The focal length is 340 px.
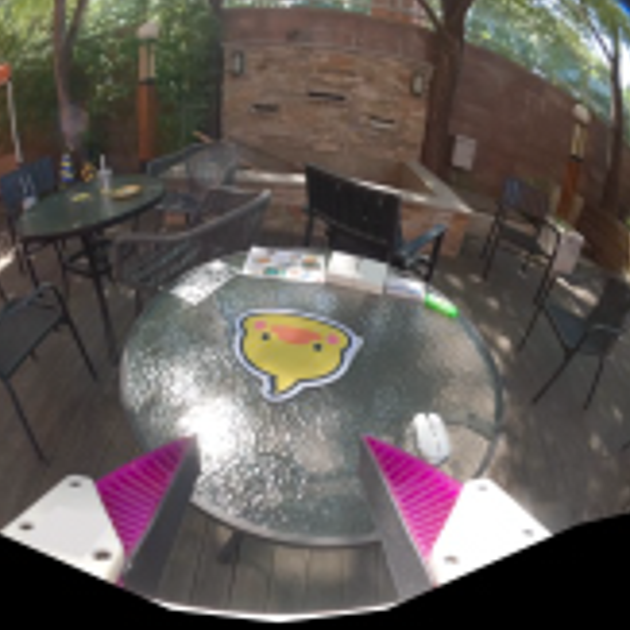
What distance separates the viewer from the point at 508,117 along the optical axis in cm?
358.7

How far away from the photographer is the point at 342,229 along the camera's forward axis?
1.459m

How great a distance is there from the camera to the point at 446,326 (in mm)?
772

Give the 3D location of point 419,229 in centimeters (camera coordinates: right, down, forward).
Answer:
(88.2, -70.3, 267.5)

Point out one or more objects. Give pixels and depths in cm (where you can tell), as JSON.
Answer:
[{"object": "round glass table", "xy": [434, 380]}, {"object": "yellow mat", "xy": [295, 353], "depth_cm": 64.0}, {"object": "brick wall", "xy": [318, 71], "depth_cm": 334.2}]

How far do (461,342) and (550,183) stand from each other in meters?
5.282

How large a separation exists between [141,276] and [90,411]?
65.3 centimetres

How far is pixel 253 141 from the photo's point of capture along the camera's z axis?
3.905 meters

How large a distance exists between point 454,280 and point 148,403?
8.031 ft

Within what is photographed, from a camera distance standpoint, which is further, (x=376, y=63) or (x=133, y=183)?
(x=376, y=63)

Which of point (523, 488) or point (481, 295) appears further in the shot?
point (481, 295)

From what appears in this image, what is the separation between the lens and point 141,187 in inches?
54.81

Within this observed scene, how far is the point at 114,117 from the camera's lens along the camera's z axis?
3.079 m

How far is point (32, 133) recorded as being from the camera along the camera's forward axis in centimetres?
275.6

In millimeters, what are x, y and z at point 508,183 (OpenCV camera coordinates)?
(1720, -1129, 2428)

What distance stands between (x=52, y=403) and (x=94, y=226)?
855 millimetres

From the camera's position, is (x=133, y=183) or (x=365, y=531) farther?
(x=133, y=183)

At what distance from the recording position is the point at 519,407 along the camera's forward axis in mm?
1536
